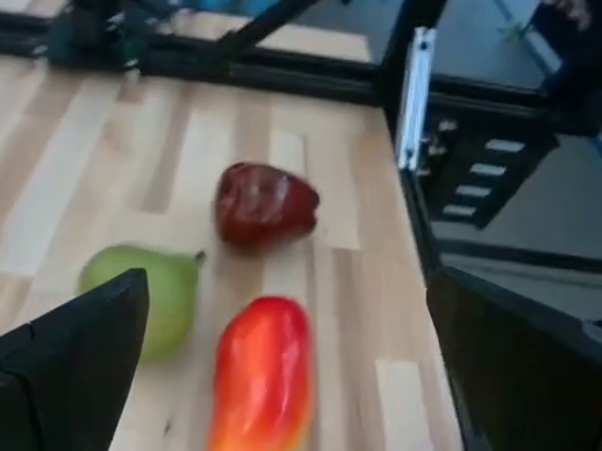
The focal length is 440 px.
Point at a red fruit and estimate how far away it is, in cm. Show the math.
Position in the image: (265, 204)
Edge pixels: (214, 199), (316, 217)
Apparent size = sqrt((316 - 214)^2 + (217 - 199)^2) = 104 px
Physical size ≈ 8.4 cm
Depth = focal length * physical size / apparent size = 440 * 8.4 / 104 = 35.5 cm
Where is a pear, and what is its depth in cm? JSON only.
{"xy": [171, 268], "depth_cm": 29.1}
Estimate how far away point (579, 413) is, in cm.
6.3
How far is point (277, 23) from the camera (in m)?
0.493
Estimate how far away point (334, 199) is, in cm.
43.9
